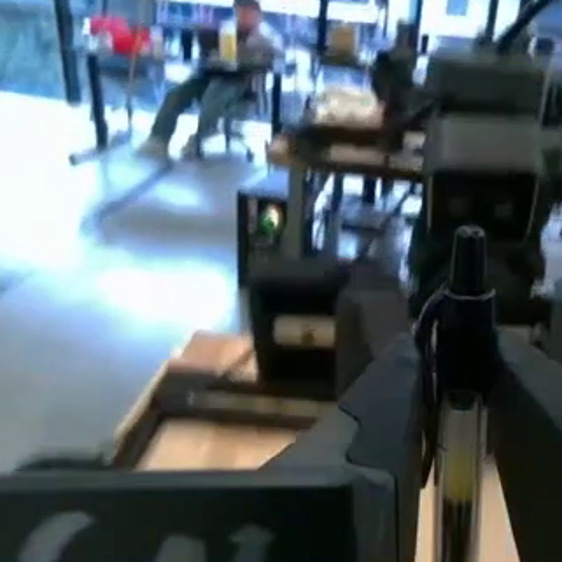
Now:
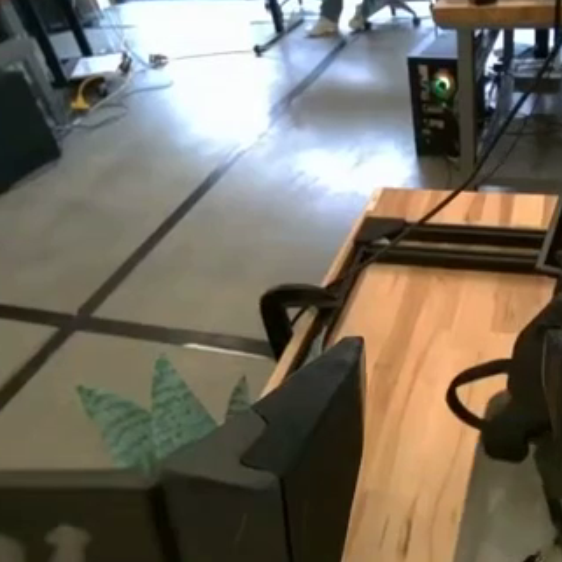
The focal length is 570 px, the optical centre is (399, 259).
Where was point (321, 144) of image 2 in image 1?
[132, 266]
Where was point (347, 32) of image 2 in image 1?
[177, 156]
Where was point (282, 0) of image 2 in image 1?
[110, 114]
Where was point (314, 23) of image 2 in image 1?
[141, 142]
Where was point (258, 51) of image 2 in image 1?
[73, 161]
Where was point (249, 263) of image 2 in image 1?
[21, 398]
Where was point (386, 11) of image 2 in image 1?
[220, 141]
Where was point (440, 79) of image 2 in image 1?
[269, 215]
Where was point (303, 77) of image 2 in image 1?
[122, 194]
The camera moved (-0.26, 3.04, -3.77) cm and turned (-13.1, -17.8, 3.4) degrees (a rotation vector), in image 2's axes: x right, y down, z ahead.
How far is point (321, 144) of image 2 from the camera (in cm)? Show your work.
Same point in image 1: (132, 266)
Lens distortion: small
With the camera's turn undone = (132, 266) rotated by (13.1, 17.8, -3.4) degrees = (320, 148)
Shift in y = 148 - 144 = 4 px, too small to triangulate
Estimated depth ≈ 285.9 cm
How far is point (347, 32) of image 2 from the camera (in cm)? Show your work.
Same point in image 1: (177, 156)
Lens distortion: small
With the camera's turn undone = (177, 156) rotated by (13.1, 17.8, -3.4) degrees = (348, 34)
Shift in y = 34 - 32 = 2 px, too small to triangulate
Estimated depth ≈ 423.5 cm
